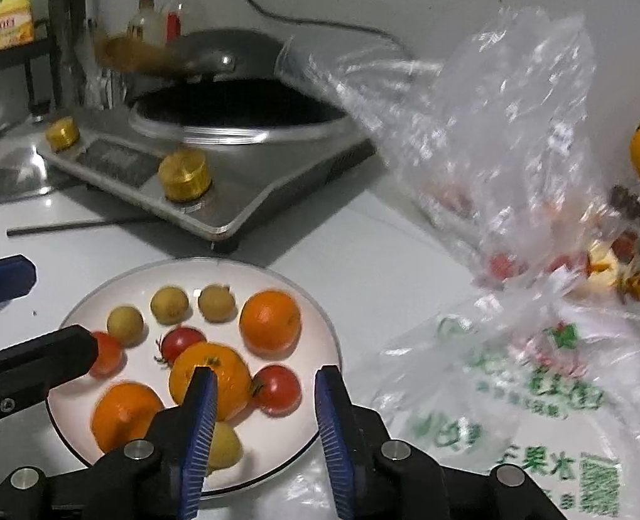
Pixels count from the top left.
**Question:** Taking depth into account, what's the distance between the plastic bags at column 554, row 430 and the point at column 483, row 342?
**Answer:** My estimate is 0.089 m.

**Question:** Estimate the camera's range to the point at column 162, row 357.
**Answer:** About 0.224 m.

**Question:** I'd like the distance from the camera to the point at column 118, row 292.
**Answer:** 0.244 m or so.

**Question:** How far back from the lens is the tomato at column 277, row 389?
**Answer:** I'd say 0.200 m.

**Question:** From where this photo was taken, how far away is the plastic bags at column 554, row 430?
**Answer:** Its depth is about 0.221 m.

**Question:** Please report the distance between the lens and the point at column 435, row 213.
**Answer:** I'd say 0.396 m.

